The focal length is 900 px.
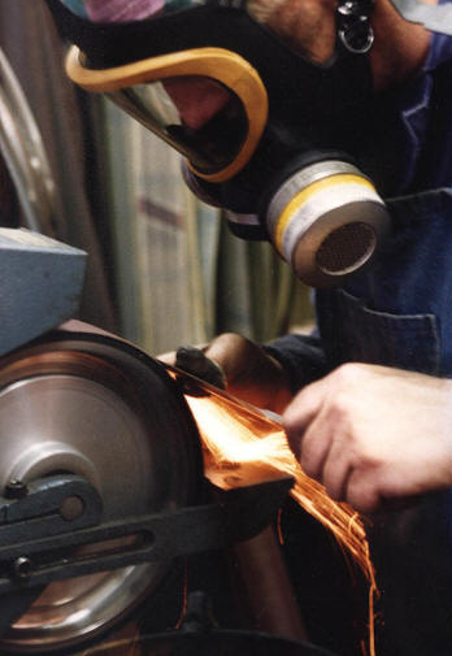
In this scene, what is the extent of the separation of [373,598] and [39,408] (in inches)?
19.4

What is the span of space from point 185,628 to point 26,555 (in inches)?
9.9

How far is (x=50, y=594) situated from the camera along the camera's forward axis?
1.08m

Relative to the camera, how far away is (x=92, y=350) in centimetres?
104

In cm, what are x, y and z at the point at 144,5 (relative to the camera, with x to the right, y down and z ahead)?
(-9, -34, 96)

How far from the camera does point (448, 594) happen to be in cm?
116

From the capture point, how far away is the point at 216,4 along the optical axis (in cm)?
97

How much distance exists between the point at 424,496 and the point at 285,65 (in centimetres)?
54

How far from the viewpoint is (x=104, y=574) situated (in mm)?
1105

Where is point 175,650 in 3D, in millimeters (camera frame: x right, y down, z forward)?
(-67, 429, 1185)

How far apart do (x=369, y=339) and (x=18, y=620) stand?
54 cm

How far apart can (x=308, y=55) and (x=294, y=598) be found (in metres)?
0.67

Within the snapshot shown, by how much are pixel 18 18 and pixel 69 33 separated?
0.06 m

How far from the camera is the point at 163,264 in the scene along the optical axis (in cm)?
107

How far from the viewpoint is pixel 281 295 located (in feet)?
3.65

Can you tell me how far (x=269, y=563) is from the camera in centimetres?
114

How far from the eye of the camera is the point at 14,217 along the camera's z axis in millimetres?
1007

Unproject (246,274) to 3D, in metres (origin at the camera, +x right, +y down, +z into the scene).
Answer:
(0.02, -0.06, 1.10)

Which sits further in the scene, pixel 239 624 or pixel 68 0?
pixel 239 624
